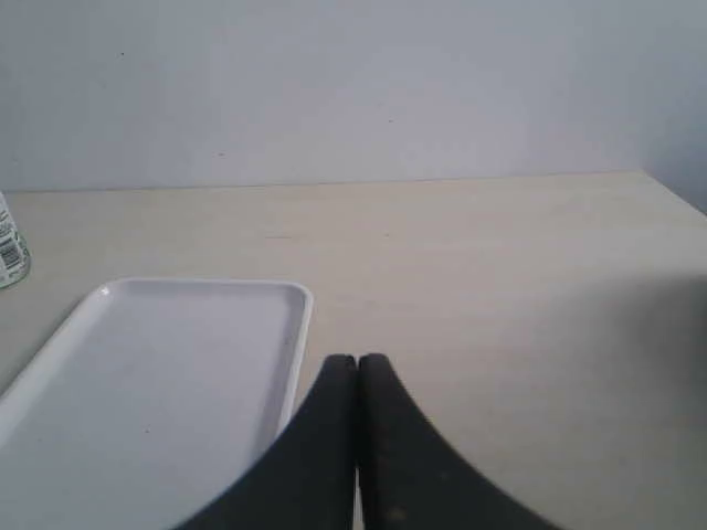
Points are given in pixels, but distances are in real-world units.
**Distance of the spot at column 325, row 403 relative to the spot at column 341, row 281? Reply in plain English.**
Approximately 0.406 m.

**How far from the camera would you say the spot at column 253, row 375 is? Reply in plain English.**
Depth: 0.393 m.

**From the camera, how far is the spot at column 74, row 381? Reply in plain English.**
About 0.390 m from the camera.

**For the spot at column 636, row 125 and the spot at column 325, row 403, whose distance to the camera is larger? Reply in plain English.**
The spot at column 636, row 125 lies farther out.

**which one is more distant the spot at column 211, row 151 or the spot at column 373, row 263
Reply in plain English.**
The spot at column 211, row 151, I'd say.

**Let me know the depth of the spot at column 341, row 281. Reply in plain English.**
0.499 m from the camera.

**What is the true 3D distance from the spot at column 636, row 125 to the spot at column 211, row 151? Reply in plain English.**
Just about 0.517 m.

